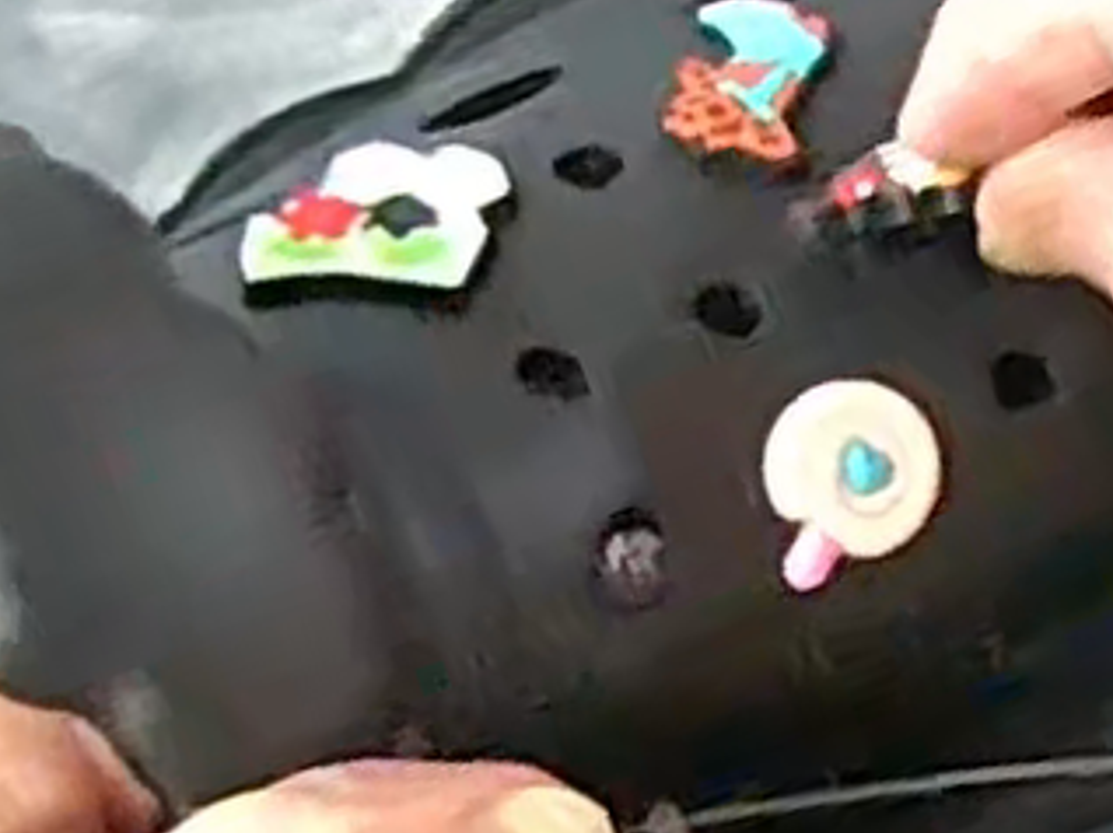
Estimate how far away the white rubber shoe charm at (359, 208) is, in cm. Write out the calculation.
Edges: (251, 216), (494, 223)
Physical span ≈ 2.6 cm
Span in pixels = √((494 - 251)² + (223 - 216)²) = 243 px
Focal length ≈ 2140 px
Distance = focal length × physical span / span in pixels = 2140 × 2.6 / 243 = 22.9 cm
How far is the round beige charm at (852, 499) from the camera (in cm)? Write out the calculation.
Edges: (824, 383), (823, 588)
Physical span ≈ 2.2 cm
Span in pixels = √((824 - 823)² + (588 - 383)²) = 205 px
Distance = focal length × physical span / span in pixels = 2140 × 2.2 / 205 = 23.0 cm
